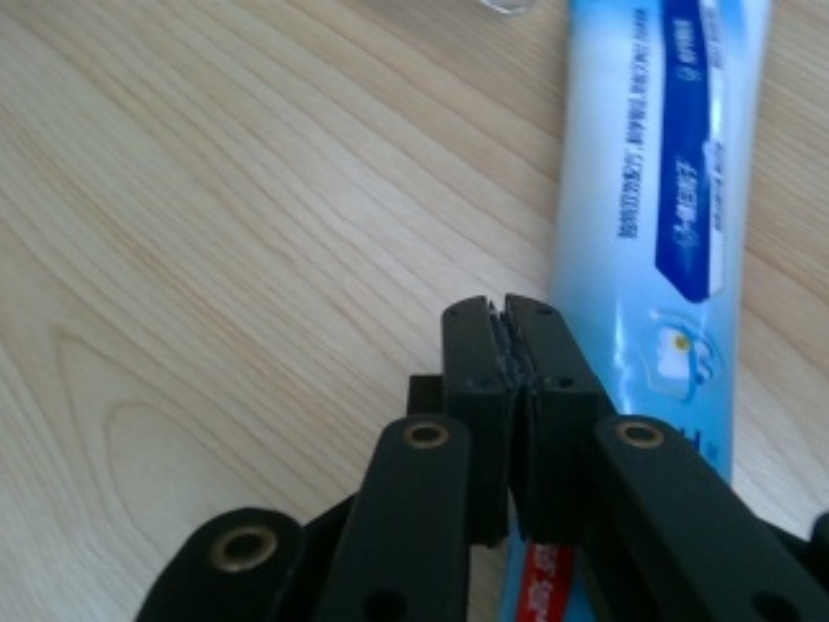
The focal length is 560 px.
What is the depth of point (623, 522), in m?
0.062
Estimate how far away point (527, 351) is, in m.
0.086
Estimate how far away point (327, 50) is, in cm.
17.9
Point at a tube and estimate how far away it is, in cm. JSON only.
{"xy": [664, 76], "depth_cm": 13.3}
